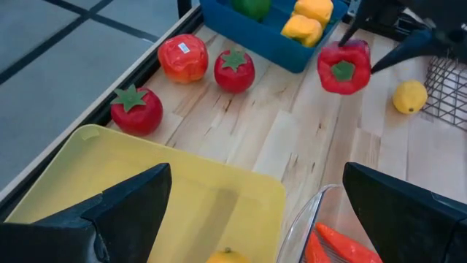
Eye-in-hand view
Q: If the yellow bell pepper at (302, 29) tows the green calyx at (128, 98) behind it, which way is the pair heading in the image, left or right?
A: right
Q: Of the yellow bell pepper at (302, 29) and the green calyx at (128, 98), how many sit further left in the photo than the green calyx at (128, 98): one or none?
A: none
